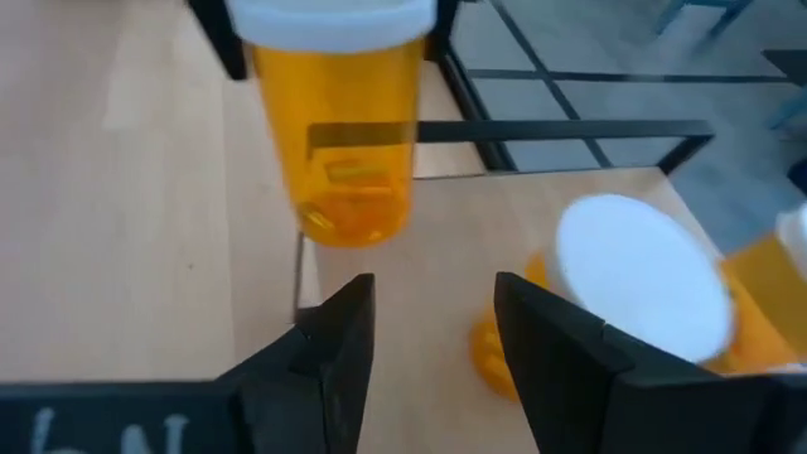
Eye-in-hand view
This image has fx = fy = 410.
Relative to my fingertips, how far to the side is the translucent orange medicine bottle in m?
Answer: left: 0.025
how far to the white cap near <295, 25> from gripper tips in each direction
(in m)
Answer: left: 0.033, then up: 0.065, then back: 0.001
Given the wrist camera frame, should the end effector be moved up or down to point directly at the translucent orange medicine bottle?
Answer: up
